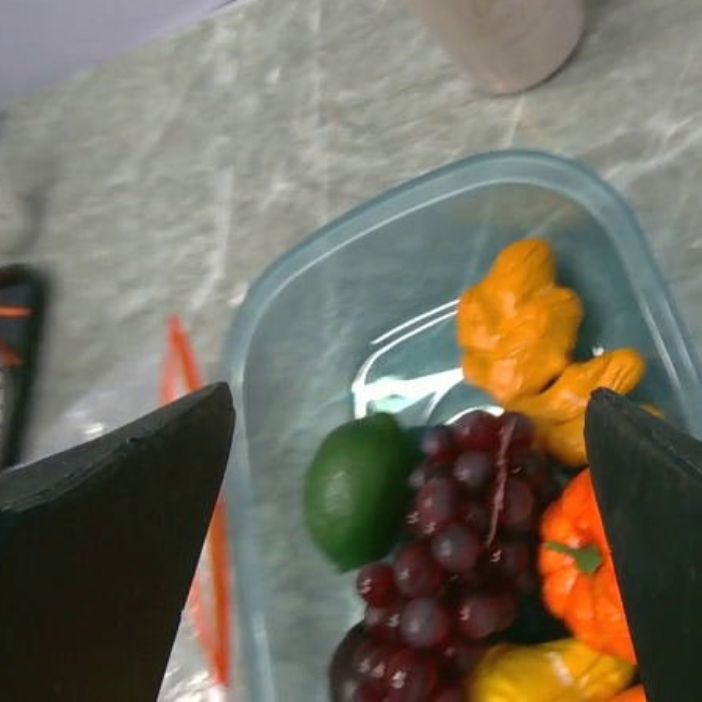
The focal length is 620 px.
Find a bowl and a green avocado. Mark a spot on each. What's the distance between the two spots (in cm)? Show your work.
Bowl: at (343, 333), depth ≈ 42.7 cm
Green avocado: at (357, 494), depth ≈ 32.3 cm
Offset in the image plane ≈ 8.6 cm
Depth offset = 42.7 - 32.3 = 10.4 cm
Total distance = √(offset in the image plane² + depth offset²) = √(8.6² + 10.4²) = 13.5 cm
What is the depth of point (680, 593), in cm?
9.2
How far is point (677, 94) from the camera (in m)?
0.342
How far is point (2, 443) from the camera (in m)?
0.589
